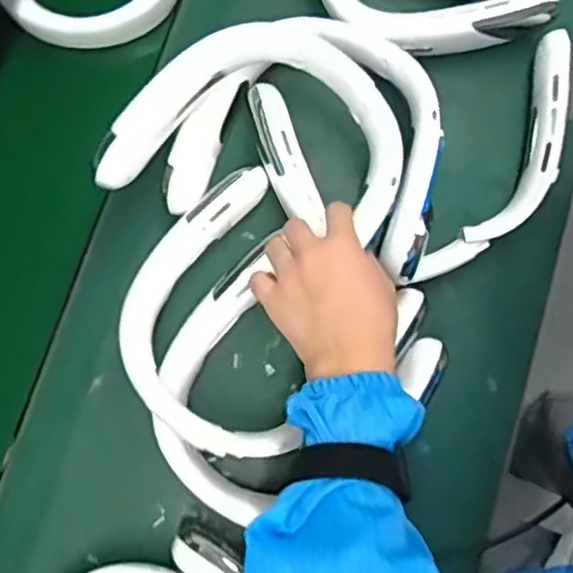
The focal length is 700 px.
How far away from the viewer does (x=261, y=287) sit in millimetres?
489

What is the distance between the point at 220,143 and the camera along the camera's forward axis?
58.4 cm

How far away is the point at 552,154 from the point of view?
22.29 inches

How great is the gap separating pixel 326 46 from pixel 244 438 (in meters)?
0.306

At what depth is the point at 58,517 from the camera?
23.19 inches

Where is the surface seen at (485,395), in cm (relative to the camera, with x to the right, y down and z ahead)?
(16.6, 9.0, 59.3)

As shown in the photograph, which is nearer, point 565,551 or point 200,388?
point 565,551

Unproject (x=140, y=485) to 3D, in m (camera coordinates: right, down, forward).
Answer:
(-0.119, 0.160, 0.593)

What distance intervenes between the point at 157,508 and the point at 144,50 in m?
0.400

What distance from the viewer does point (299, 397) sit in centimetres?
42.6

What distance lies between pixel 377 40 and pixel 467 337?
0.857 ft

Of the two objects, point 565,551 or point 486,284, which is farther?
point 486,284

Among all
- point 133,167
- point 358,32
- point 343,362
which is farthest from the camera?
point 358,32

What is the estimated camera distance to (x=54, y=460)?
59.4 cm

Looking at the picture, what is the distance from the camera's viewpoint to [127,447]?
60.1 centimetres

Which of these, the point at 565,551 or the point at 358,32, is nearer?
the point at 565,551

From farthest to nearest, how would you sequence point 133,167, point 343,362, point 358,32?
point 358,32 > point 133,167 > point 343,362

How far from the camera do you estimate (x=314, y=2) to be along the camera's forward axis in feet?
2.019

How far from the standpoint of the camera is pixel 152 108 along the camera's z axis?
51.0 centimetres

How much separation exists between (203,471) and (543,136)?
0.386 metres

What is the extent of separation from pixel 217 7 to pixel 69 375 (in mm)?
351

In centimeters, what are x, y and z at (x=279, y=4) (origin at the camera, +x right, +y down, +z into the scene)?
(-0.6, -25.8, 61.9)

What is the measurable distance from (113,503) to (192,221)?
0.237 meters
